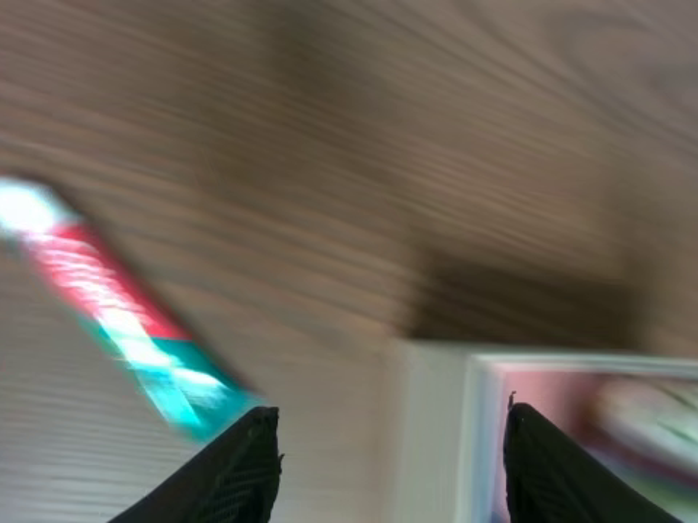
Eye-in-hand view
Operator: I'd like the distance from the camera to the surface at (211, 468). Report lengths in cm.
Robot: About 7.0 cm from the camera.
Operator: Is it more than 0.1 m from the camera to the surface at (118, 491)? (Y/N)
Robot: Y.
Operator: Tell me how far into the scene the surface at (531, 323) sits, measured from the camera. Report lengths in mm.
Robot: I'd estimate 304 mm.
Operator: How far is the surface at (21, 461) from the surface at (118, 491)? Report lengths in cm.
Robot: It comes to 4.3 cm.
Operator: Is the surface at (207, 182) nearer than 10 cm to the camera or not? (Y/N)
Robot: N.
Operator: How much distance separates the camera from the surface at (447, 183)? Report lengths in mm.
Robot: Its depth is about 293 mm.
